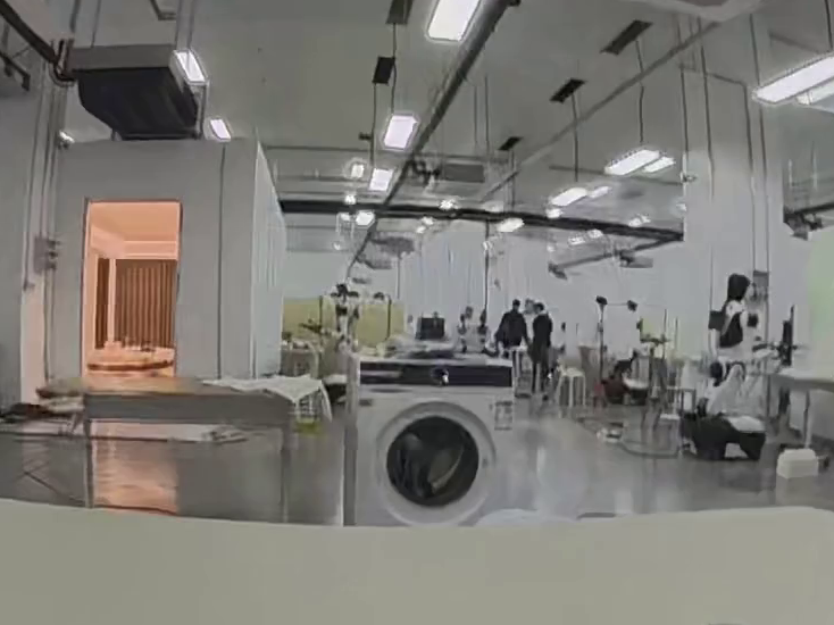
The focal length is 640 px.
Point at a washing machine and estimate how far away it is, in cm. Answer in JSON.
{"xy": [432, 428], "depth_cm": 245.7}
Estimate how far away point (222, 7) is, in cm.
772.0
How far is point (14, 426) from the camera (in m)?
5.357
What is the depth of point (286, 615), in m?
0.815
